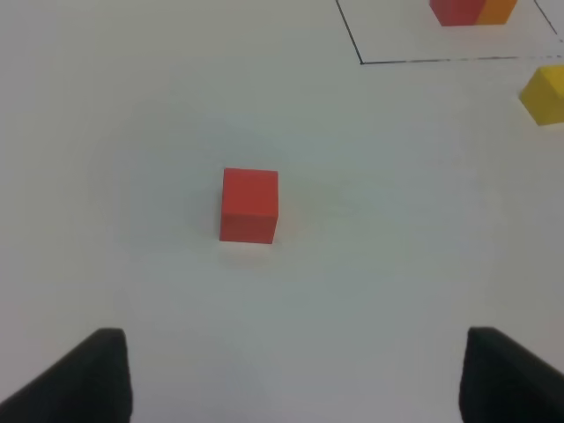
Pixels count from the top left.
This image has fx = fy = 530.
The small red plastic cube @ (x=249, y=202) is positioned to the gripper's left.
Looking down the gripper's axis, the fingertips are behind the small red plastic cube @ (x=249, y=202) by 24.5 cm.
